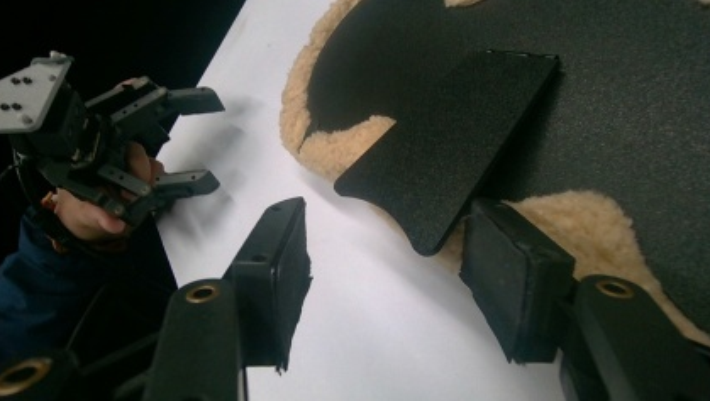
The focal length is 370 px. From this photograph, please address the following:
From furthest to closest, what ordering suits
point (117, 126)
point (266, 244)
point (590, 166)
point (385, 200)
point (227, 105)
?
point (227, 105) → point (117, 126) → point (385, 200) → point (590, 166) → point (266, 244)

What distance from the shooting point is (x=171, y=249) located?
12.80 inches

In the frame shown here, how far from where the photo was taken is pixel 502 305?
7.7 centimetres

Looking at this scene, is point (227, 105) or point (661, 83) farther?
point (227, 105)

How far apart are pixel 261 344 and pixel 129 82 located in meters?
0.34

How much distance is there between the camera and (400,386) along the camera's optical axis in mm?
137

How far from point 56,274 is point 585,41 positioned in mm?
429

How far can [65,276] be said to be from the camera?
340 mm

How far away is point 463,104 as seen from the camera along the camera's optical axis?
0.373ft

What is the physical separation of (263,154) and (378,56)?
5.23 inches

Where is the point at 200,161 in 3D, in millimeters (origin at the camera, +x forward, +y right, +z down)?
(356, -149, -38)

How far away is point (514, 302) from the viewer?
7.2 cm

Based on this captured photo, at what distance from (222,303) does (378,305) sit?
0.10 metres

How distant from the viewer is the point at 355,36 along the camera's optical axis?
0.20 meters

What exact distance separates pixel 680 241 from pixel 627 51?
5.5 cm

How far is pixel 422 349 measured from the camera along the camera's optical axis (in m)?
0.14

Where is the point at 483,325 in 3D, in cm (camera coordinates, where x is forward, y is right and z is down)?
(12.5, 4.4, 4.3)

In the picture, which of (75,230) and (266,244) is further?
(75,230)

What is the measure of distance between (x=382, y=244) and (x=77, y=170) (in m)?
0.25

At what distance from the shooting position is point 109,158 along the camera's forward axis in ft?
0.93

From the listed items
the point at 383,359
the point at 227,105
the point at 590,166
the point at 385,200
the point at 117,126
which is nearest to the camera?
the point at 590,166

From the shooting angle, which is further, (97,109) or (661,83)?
(97,109)

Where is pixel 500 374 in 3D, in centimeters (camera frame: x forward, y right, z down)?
(11.6, 4.6, 5.6)
